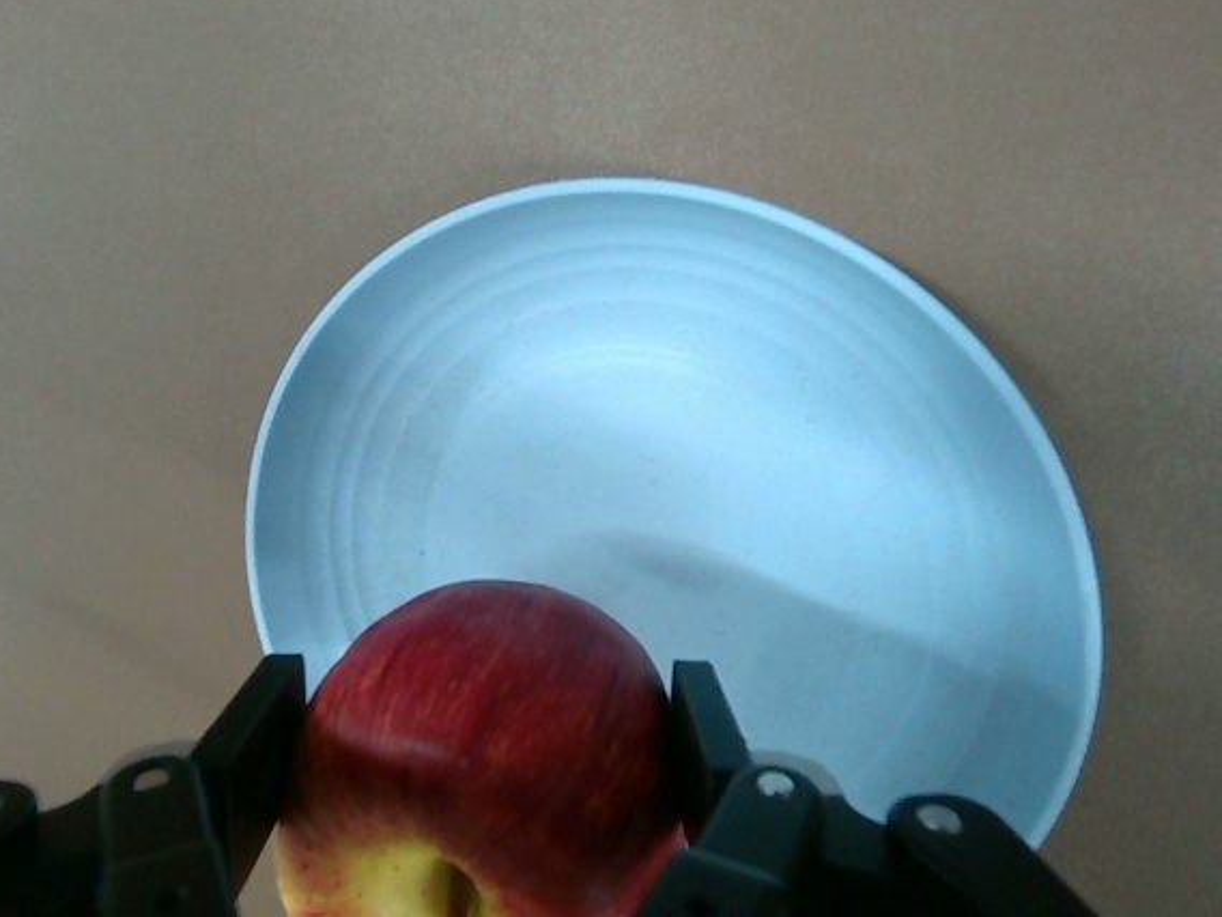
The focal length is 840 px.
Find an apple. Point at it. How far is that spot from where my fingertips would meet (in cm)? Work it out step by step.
Where the fingertips would meet: at (487, 725), depth ≈ 16.4 cm
Apple: at (480, 735), depth ≈ 12.6 cm
Forward = object depth − fingertip depth = 12.6 − 16.4 = -3.8 cm
Right of the fingertips ≈ 0.1 cm
Down from the fingertips ≈ -1.3 cm
Total distance = √(forward² + right² + down²) = √((-3.8)² + 0.1² + (-1.3)²) = 4.0 cm
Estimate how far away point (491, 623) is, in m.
0.137
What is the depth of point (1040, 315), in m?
0.172
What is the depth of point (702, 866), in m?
0.088
